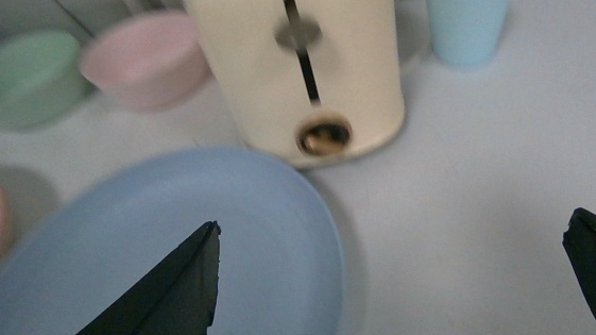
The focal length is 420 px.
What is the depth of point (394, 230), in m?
0.32
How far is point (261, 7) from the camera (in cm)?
23.9
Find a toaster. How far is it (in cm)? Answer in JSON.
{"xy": [289, 2], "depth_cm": 24.0}
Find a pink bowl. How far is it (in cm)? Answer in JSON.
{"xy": [147, 61], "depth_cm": 49.3}
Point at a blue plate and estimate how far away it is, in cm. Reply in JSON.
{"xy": [282, 267], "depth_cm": 30.2}
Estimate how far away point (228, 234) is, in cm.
32.9
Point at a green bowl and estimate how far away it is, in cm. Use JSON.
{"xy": [34, 63], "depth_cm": 49.6}
